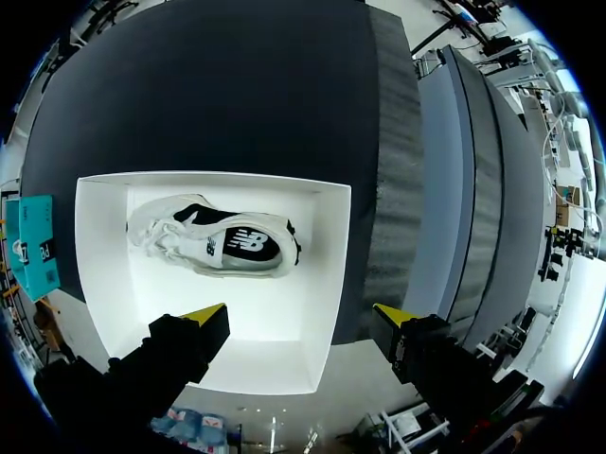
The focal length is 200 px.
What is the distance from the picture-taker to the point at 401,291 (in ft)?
1.32

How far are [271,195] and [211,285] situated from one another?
0.631 feet

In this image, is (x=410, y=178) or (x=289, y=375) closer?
(x=289, y=375)

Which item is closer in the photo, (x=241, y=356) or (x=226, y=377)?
(x=226, y=377)

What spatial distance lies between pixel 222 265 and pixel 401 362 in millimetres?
224

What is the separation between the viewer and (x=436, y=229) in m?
0.47

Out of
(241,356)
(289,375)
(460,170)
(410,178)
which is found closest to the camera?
(289,375)

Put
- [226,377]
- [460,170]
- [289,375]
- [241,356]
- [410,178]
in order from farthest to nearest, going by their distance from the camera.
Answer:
1. [460,170]
2. [410,178]
3. [241,356]
4. [289,375]
5. [226,377]

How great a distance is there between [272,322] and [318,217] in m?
0.22

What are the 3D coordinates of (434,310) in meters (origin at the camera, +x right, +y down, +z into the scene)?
(0.443, 0.263, 0.523)

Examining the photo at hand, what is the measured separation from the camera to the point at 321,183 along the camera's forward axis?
0.19 metres

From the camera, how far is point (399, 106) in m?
0.34

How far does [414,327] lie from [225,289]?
1.075 ft

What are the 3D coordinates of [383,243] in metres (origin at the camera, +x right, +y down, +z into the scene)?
(0.164, 0.023, 0.375)

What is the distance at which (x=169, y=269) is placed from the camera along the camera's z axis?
30.9 cm

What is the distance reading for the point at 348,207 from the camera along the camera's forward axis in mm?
201

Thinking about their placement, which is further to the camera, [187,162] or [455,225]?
[455,225]

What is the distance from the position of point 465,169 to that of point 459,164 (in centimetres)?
2.6

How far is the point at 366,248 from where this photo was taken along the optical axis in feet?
1.21

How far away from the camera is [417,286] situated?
19.13 inches

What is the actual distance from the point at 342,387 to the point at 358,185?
0.48 meters

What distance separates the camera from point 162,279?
0.31m

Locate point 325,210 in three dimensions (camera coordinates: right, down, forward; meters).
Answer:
(0.033, -0.030, 0.278)
